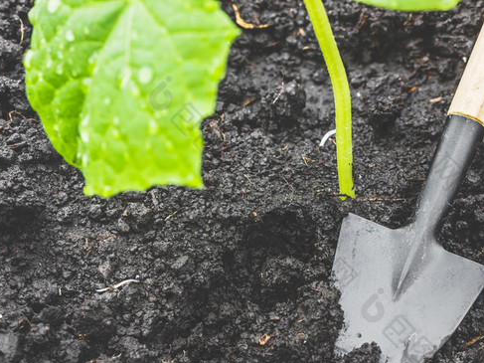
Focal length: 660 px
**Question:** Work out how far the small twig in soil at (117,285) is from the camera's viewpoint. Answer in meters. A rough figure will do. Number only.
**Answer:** 0.19

